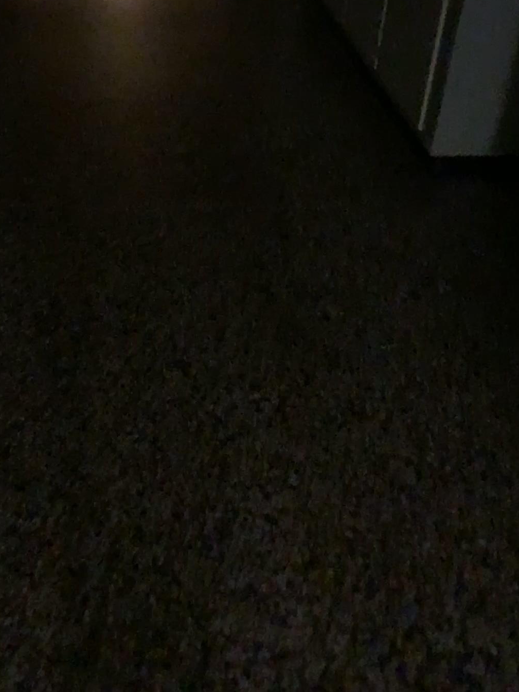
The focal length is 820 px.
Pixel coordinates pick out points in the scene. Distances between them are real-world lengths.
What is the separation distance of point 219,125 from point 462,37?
1040 mm

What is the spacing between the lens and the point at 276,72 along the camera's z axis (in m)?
3.89

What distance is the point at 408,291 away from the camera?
7.96ft

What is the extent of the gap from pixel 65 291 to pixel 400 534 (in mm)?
1162

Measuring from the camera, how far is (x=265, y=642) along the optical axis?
1479 mm

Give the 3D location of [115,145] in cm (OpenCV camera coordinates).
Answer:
(-56, -77, 311)

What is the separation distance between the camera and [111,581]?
5.10ft

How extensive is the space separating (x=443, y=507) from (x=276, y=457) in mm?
368

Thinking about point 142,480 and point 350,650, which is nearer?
point 350,650

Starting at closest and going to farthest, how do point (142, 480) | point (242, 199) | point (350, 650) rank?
point (350, 650) < point (142, 480) < point (242, 199)

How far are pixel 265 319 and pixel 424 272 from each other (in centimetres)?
57

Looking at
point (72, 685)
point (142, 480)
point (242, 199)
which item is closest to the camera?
point (72, 685)

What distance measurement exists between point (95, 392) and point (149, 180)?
1.16m

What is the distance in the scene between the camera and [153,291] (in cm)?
233

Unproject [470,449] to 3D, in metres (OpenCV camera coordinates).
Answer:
(0.48, 0.24, 1.91)

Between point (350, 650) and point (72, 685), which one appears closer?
point (72, 685)

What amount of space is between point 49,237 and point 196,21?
2456 mm

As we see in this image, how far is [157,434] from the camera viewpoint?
1.88 m

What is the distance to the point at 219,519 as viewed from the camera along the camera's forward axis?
1.69m

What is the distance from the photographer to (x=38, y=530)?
163 centimetres

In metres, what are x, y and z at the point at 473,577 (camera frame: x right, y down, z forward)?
(0.41, 0.45, 1.63)

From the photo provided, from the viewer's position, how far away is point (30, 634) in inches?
57.0

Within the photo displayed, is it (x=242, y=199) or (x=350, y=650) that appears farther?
(x=242, y=199)
